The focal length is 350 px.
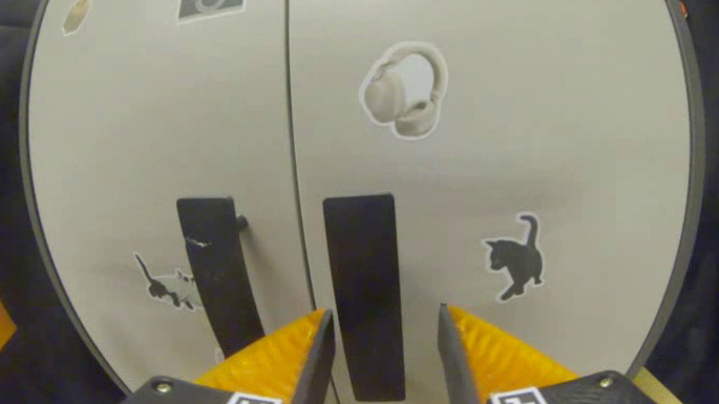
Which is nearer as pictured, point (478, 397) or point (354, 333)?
point (478, 397)

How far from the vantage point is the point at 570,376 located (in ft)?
0.258

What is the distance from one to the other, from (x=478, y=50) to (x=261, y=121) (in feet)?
0.368

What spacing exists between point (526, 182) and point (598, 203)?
4.9 centimetres

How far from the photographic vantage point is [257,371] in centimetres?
9.9

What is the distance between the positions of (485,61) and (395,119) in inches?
2.17

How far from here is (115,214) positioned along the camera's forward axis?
0.176 m

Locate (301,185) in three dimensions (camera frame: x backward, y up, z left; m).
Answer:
(-0.160, 0.009, 0.028)

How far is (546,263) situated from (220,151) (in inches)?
7.25

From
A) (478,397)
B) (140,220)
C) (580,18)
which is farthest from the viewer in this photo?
(140,220)

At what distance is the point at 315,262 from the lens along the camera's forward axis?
0.169 m

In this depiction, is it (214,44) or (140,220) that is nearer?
(214,44)

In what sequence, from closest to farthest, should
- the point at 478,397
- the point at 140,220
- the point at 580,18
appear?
the point at 478,397, the point at 580,18, the point at 140,220

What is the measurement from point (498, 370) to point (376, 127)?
0.125 meters

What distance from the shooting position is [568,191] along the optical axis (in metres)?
0.149

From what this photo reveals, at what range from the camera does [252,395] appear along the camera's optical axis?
0.085 metres

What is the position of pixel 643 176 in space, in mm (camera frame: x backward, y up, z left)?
(-142, 12, -163)

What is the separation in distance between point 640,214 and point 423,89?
0.153 meters

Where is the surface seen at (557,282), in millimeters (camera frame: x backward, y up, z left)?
(-161, -55, -110)

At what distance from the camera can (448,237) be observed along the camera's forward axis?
6.30 inches

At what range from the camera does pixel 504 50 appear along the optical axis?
136mm

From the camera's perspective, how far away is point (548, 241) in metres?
0.156

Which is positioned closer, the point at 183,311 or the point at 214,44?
the point at 214,44
